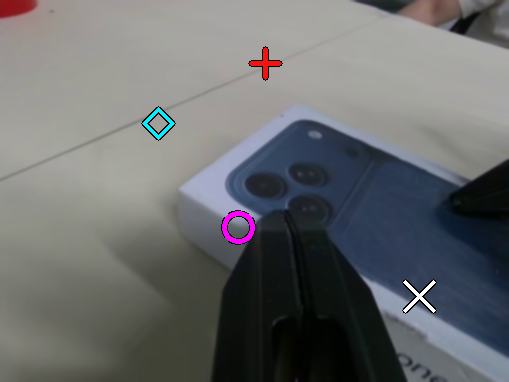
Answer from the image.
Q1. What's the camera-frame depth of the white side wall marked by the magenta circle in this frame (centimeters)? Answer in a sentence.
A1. The depth is 11.3 cm.

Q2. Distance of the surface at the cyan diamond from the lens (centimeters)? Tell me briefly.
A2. 20.1 cm from the camera.

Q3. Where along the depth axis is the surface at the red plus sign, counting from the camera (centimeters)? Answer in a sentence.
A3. It's 29.6 cm away.

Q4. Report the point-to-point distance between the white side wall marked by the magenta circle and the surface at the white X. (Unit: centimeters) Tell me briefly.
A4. 6.2 cm or so.

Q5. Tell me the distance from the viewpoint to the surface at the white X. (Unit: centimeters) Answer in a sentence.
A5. The depth is 9.6 cm.

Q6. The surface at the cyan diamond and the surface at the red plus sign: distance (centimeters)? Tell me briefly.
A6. Looks like 14.2 cm.

